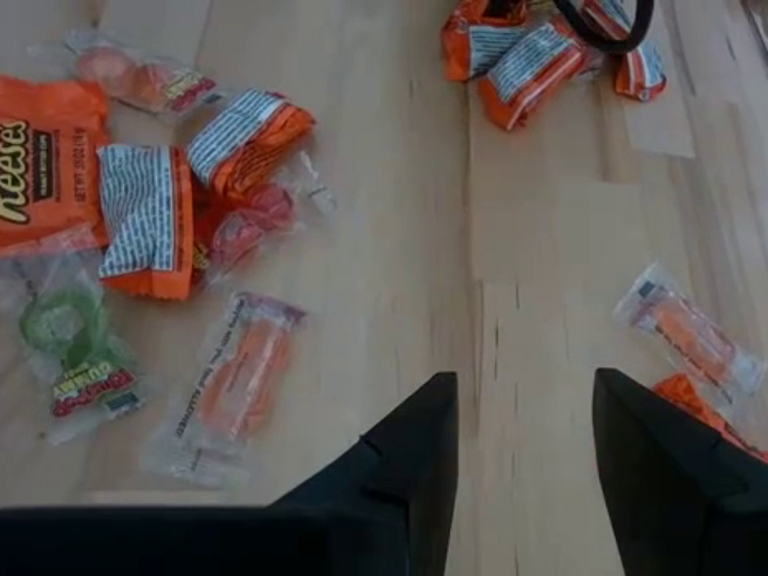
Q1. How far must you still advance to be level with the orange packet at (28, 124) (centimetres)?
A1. 12.8

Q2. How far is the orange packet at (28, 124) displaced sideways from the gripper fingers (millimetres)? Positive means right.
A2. -184

